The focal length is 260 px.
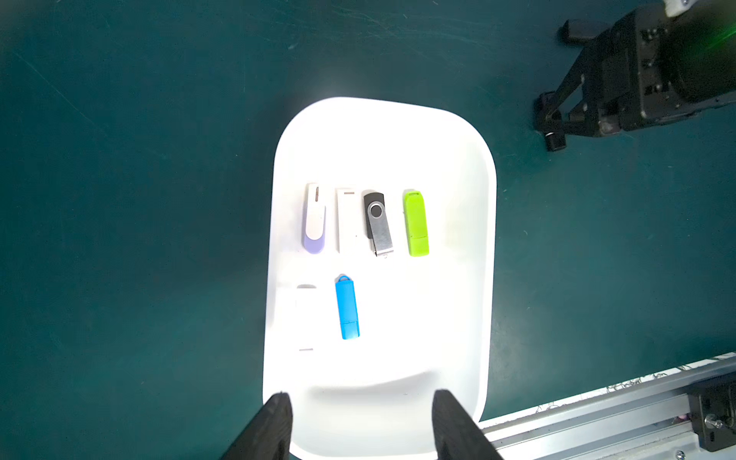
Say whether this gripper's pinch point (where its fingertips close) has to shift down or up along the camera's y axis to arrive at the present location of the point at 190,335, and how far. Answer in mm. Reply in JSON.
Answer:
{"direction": "down", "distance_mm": 28}

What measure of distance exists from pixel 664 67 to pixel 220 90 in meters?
0.33

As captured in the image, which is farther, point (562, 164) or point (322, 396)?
point (562, 164)

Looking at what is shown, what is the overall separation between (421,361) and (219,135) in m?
0.28

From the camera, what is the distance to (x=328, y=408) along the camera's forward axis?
23.0 centimetres

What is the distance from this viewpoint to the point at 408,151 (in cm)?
22.7

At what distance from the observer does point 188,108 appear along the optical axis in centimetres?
22.7

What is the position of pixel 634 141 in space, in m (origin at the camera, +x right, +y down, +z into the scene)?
(0.297, -0.103, 0.282)

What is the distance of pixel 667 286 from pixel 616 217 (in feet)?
0.32

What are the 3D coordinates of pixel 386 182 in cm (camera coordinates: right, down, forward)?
(2.2, -5.2, 24.7)

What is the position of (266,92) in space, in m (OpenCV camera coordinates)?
(-0.089, -0.127, 0.236)

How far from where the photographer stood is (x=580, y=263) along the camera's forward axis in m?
0.28

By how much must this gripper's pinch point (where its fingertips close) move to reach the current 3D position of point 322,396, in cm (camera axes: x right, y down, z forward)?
(-3.8, 8.4, 14.2)

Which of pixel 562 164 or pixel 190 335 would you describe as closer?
pixel 190 335

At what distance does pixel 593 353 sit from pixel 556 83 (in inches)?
10.80

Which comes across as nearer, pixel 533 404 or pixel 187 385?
pixel 187 385

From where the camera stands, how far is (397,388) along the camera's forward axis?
250 millimetres

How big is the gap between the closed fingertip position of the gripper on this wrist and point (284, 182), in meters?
0.14

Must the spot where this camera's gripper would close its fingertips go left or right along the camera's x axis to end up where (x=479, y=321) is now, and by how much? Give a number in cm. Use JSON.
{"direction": "right", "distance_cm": 9.5}

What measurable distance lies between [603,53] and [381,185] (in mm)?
183

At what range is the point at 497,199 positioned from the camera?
10.43 inches

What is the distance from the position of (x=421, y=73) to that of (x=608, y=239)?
0.26 meters

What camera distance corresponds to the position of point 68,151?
0.22 meters

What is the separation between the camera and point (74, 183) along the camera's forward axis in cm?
21.6

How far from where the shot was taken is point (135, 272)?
8.77 inches
